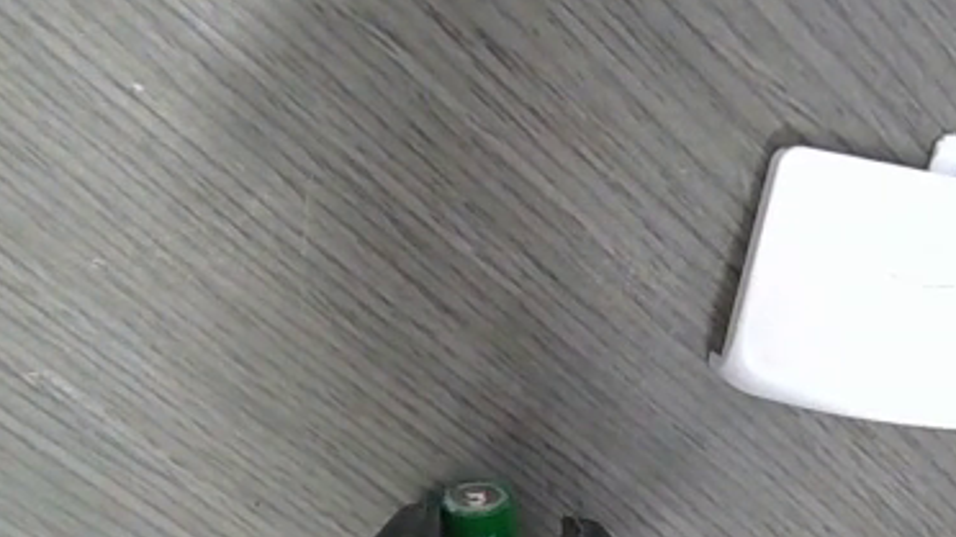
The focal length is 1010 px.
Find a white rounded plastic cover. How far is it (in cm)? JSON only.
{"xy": [908, 294], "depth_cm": 13.7}
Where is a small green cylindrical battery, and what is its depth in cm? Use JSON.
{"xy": [479, 517], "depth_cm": 14.2}
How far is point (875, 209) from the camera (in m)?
0.132
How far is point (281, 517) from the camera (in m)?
0.149
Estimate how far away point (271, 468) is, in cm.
14.5
